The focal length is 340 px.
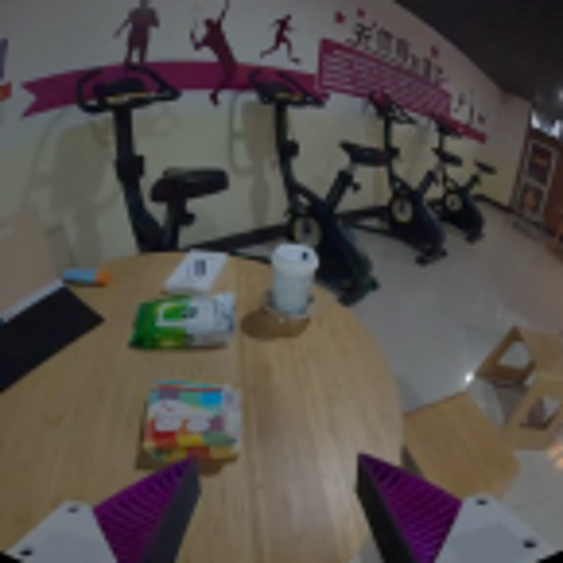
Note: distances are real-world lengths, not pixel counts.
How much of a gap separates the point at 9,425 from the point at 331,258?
2.087 meters

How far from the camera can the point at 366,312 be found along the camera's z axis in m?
2.300

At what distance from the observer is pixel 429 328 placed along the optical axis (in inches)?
87.13

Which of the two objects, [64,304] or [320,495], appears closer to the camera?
[320,495]

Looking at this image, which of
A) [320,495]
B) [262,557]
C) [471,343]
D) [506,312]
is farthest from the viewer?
[506,312]

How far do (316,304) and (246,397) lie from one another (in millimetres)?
319

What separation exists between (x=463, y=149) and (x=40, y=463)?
20.694ft

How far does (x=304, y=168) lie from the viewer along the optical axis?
296.5 centimetres

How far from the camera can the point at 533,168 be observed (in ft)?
17.974

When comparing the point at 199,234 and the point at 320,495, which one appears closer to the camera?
the point at 320,495

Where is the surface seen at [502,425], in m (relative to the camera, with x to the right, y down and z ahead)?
(1.238, 0.741, 1.459)

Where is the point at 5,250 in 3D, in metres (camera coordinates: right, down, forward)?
(-1.199, -0.195, 1.111)

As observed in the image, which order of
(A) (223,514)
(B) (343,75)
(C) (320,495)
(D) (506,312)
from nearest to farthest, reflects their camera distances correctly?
(A) (223,514) → (C) (320,495) → (D) (506,312) → (B) (343,75)

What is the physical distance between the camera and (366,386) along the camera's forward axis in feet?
1.894

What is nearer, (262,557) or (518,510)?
(262,557)

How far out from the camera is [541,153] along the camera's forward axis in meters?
5.180

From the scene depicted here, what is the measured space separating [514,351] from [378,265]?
1384 mm

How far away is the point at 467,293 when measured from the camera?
106.94 inches

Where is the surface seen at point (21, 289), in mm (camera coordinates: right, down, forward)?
(-1200, -18, 1230)

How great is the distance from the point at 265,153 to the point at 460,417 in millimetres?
2354

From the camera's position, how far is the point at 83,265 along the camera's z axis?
2.059 metres

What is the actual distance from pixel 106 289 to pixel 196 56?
1898 mm

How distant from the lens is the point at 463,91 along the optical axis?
4.170 metres
